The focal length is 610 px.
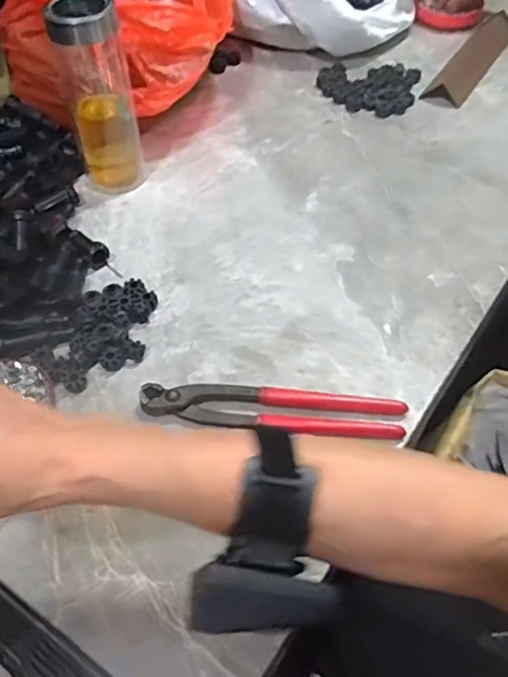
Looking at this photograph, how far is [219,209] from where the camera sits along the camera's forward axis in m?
0.626

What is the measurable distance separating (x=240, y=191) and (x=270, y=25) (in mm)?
276

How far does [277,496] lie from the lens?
0.923ft

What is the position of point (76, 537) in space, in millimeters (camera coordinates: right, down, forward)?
(-122, 137, 412)

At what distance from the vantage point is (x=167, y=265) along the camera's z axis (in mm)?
578

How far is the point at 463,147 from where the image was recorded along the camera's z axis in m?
0.691

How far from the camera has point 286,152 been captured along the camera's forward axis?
68.8cm

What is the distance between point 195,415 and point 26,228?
0.792ft

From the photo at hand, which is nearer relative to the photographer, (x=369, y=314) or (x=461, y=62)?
(x=369, y=314)

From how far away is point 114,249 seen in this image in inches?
23.30

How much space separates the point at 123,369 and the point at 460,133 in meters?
0.473

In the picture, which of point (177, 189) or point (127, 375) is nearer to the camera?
point (127, 375)

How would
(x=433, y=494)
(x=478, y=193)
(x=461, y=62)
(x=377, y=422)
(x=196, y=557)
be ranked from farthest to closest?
(x=461, y=62), (x=478, y=193), (x=377, y=422), (x=196, y=557), (x=433, y=494)

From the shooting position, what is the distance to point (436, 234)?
1.966ft

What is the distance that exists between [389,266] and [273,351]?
0.148m

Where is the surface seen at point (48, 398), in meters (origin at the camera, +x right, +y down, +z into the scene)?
(-0.164, 0.048, 0.482)

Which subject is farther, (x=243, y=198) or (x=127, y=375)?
(x=243, y=198)

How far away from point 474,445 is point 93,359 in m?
0.519

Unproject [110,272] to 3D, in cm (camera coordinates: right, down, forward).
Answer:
(-13.5, -6.2, 57.1)

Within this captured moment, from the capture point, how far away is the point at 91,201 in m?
0.637

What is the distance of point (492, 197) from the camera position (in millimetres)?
632

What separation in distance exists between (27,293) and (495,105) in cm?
57.3

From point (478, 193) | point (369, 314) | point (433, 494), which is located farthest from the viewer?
point (478, 193)
